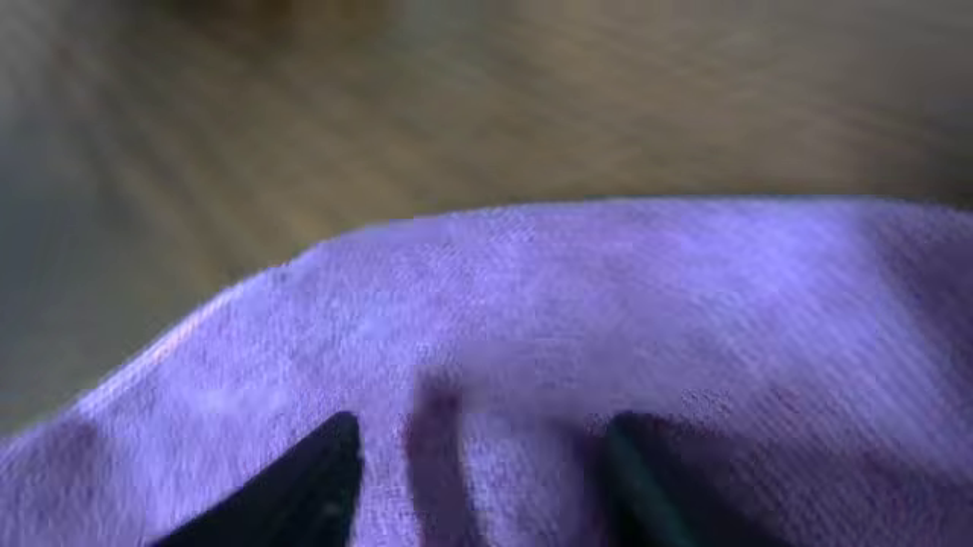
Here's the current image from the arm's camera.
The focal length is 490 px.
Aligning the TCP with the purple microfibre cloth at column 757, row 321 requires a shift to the right.
